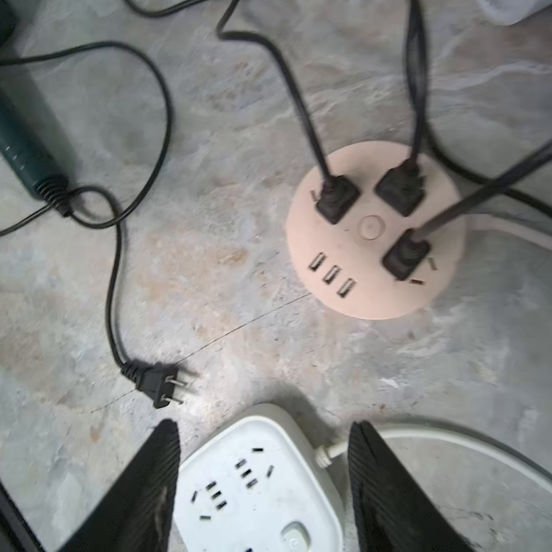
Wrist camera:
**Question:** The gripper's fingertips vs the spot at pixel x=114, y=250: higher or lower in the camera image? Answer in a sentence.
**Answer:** The gripper's fingertips are lower in the camera image.

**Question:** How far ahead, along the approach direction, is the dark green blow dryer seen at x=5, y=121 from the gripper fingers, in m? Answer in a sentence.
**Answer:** In the gripper's forward direction, the gap from the tips to the dark green blow dryer seen at x=5, y=121 measures 0.250 metres.

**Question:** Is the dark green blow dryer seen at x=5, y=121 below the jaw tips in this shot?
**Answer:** No.

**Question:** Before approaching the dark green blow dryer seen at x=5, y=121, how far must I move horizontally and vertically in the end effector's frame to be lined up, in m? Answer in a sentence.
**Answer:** To line the gripper up with the dark green blow dryer seen at x=5, y=121 in its own frame, it should move 0.227 metres left and 0.051 metres up.

